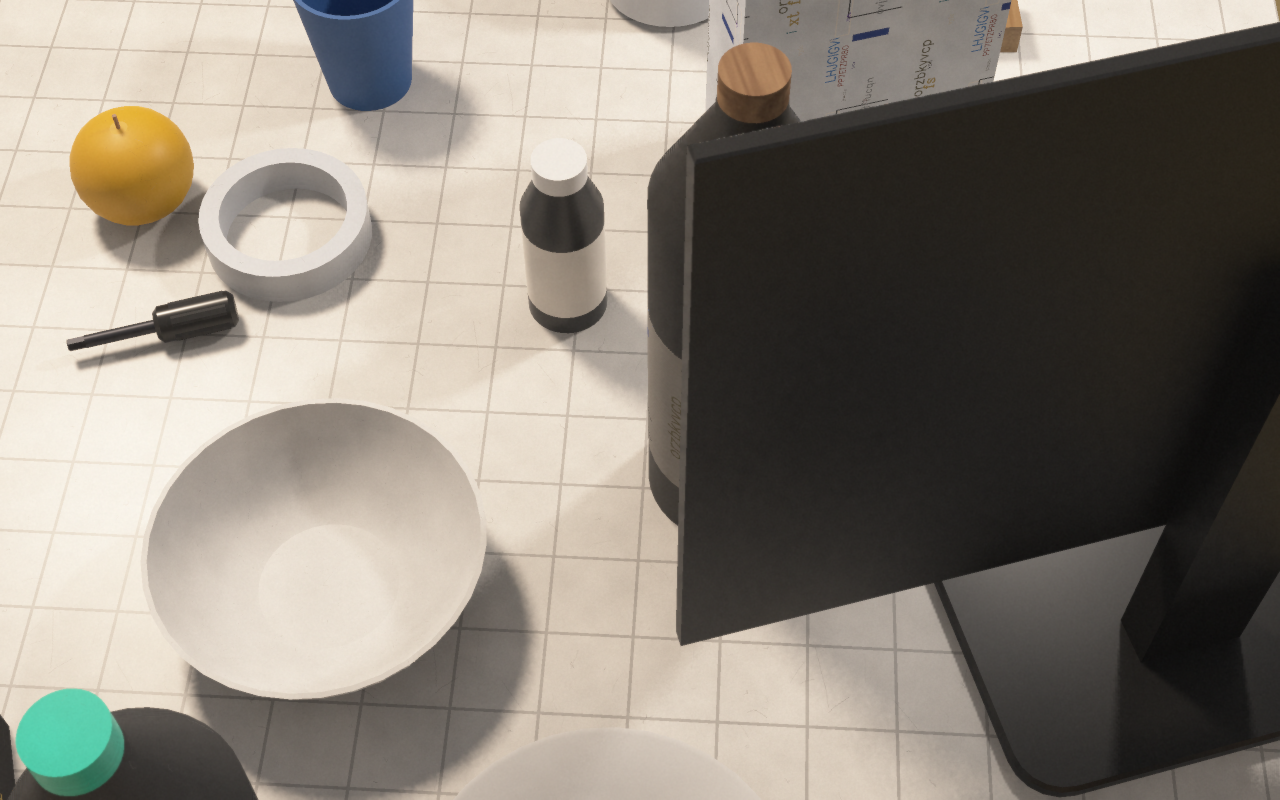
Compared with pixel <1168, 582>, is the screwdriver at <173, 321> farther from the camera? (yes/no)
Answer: Yes.
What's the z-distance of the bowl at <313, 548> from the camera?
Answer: Roughly 949 mm from the viewpoint.
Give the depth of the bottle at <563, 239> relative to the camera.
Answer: The bottle at <563, 239> sits about 962 mm away.
